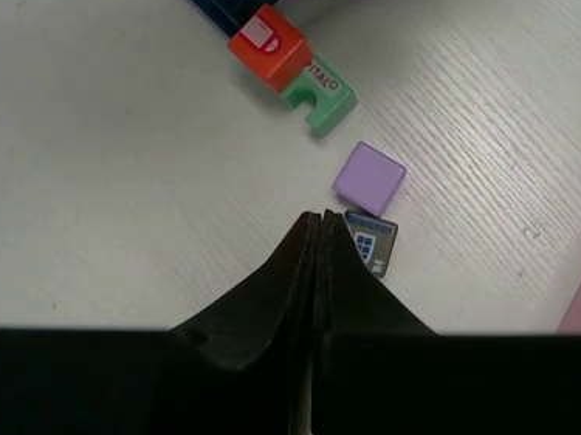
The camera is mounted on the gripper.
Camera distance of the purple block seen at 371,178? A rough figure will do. It's about 13 inches away.
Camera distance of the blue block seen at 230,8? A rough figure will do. It's about 13 inches away.
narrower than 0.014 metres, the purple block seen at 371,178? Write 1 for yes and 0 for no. 0
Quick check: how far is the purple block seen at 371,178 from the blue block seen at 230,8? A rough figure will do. approx 5 inches
